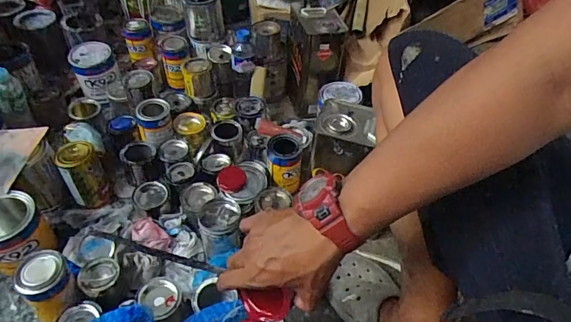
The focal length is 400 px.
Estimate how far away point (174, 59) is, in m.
1.07
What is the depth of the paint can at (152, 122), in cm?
91.0
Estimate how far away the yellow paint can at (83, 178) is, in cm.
81.7
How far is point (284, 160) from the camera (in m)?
0.84
